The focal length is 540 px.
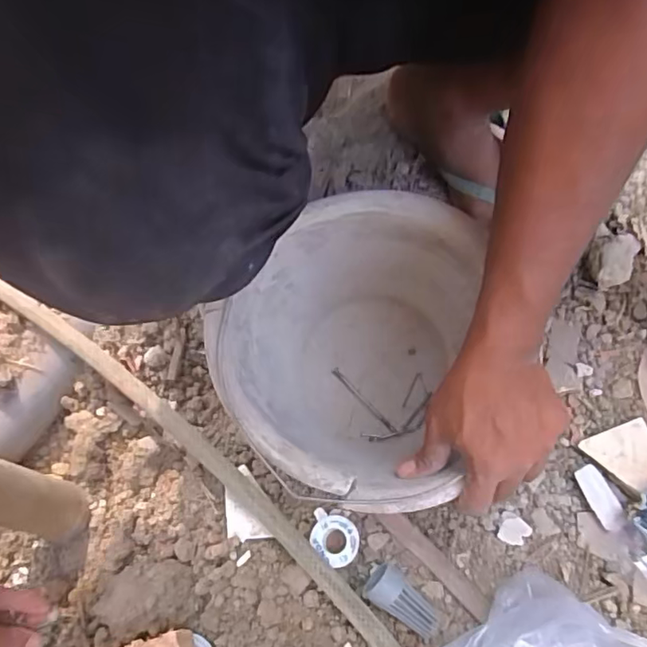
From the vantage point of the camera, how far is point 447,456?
1.361 ft

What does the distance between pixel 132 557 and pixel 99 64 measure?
1.832ft

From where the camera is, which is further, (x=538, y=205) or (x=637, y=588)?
(x=637, y=588)

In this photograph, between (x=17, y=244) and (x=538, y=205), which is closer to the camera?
(x=17, y=244)

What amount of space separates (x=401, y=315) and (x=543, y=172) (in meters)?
0.29

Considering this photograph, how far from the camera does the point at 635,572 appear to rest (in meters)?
0.48

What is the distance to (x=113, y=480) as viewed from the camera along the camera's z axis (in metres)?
0.64

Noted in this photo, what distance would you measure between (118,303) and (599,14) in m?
0.28

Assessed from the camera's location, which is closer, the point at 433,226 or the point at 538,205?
the point at 538,205

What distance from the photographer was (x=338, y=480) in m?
0.41

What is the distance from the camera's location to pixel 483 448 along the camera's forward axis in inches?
14.85

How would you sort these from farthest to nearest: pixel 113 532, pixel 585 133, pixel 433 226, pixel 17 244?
pixel 113 532 → pixel 433 226 → pixel 585 133 → pixel 17 244

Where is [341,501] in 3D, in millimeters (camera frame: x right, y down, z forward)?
(16, 143, 411)

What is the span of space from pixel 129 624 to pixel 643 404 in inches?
23.13

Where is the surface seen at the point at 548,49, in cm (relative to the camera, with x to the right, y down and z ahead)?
(13.0, -15.1, 32.4)

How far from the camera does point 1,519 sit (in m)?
0.51

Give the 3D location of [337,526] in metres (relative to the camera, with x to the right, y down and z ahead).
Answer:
(0.016, 0.213, 0.535)

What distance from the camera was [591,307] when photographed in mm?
633

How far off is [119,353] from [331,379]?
0.808 feet

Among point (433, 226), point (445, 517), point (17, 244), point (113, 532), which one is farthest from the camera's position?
point (113, 532)

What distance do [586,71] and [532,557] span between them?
1.414ft

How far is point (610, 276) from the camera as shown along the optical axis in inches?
24.62

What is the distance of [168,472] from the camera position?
0.62 meters
